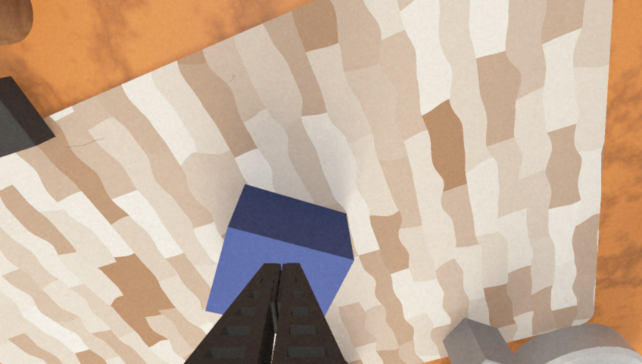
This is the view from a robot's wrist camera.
> what is distance of the block seen at <280, 241> to the camera
13.6 cm
> Give the depth of the spot at <258, 219> relative to the camera.
14.4 cm
> Which is closer: the spot at <279, 228>, the spot at <42, 357>?
the spot at <279, 228>
> How far off is the spot at <334, 259> from whoever took this picture?
14.2 cm
> Compute the norm of the vector from the spot at <334, 259> to the spot at <258, 219>.
3.9 cm
> At what distance from the camera does the spot at <309, 273> appear?
14.5 cm
